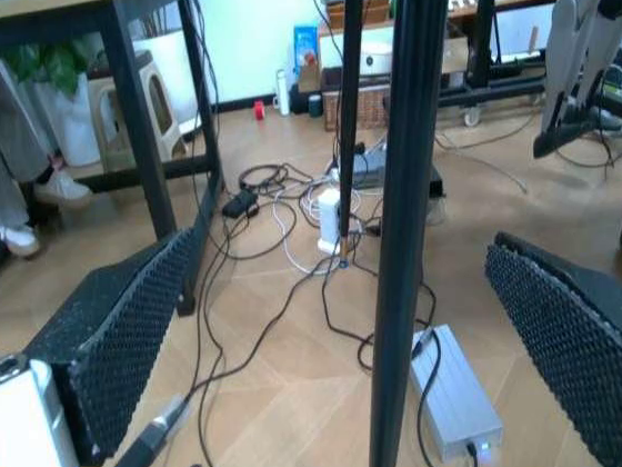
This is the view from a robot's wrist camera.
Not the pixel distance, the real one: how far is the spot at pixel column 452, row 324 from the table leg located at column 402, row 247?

~29.1 in.

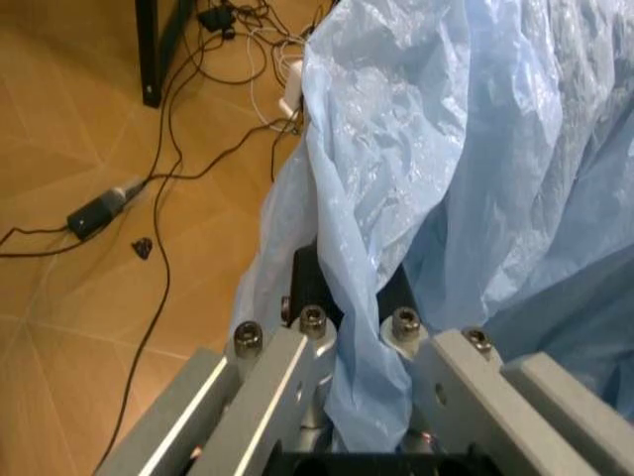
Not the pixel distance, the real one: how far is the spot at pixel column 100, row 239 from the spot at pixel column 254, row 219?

~17.3 in.

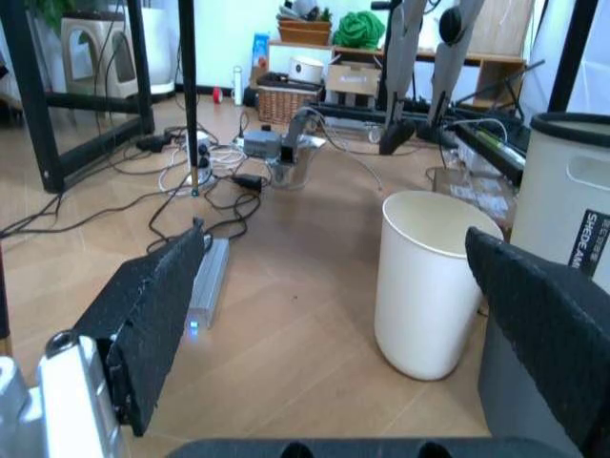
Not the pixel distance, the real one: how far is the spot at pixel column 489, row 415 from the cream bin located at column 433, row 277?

~9.5 in.

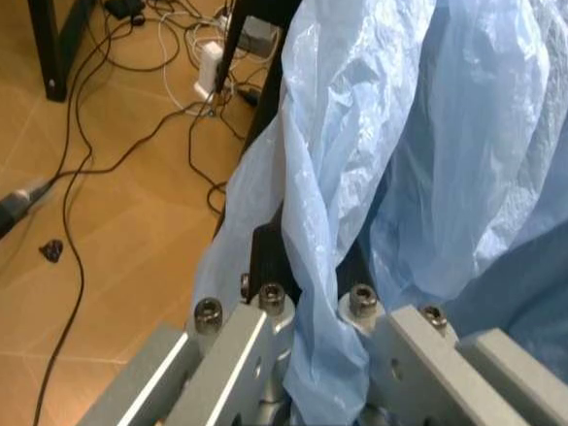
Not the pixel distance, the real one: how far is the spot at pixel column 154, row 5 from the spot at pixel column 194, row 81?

~17.0 in.

